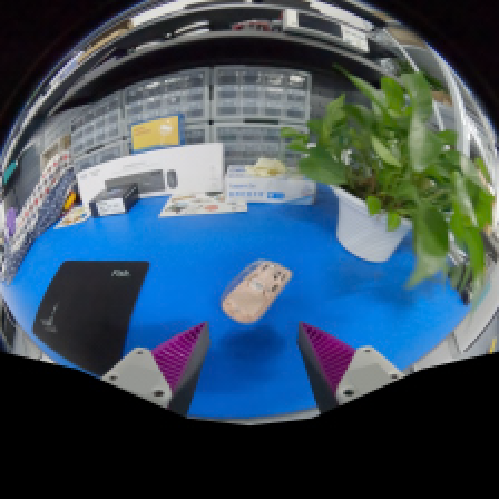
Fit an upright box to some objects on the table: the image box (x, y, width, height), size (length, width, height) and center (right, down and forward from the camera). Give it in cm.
beige computer mouse: [223, 261, 69, 62]; [10.3, 6.2, 1.8]; [0.7, 5.1, 25.5] cm

